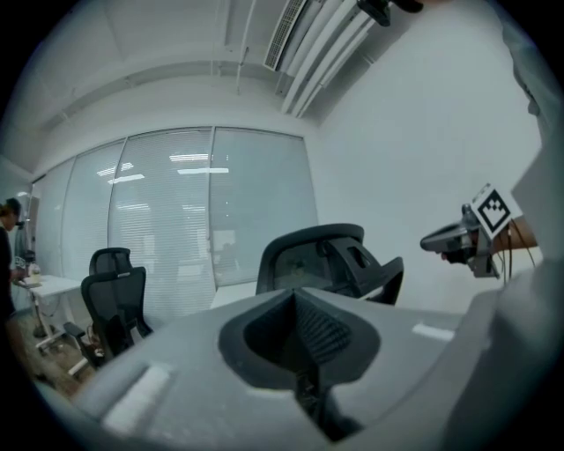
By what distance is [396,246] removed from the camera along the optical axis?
0.90 meters

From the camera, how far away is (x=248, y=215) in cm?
116.9

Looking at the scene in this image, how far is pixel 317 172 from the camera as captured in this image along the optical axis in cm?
151.4

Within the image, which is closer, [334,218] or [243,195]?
[243,195]

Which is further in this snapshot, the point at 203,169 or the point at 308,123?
the point at 308,123

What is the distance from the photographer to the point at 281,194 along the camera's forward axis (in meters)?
1.32

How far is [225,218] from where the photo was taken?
1.09 m

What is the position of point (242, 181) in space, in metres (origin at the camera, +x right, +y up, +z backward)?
(-0.425, 0.400, -1.187)

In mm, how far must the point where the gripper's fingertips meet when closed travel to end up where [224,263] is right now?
1118

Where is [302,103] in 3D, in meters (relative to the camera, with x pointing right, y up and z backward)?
(0.183, 1.501, -1.311)

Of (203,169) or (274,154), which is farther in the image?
(274,154)

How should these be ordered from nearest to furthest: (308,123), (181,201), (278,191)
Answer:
(181,201)
(278,191)
(308,123)

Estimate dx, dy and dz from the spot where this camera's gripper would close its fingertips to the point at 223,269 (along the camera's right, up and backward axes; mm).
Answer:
(-555, -329, -924)

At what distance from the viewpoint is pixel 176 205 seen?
37.17 inches

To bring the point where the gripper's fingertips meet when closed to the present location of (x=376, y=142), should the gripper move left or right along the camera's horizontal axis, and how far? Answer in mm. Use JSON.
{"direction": "right", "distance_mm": 777}

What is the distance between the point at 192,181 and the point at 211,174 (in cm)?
17.7

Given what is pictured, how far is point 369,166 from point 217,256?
157.2cm

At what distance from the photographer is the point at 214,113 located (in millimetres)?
1137

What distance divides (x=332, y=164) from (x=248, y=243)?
132.8 cm

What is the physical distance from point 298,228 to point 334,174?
81.2cm

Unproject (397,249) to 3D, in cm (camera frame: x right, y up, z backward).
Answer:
(87.8, -20.6, -88.8)

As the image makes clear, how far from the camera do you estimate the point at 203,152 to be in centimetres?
107.2

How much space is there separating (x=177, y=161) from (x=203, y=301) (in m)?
1.29

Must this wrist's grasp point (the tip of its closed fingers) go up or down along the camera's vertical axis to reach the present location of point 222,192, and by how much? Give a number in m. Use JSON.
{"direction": "up", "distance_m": 0.339}

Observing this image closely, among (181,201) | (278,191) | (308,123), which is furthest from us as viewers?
(308,123)

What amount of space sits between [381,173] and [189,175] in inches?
66.65

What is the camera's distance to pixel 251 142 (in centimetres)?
126.8
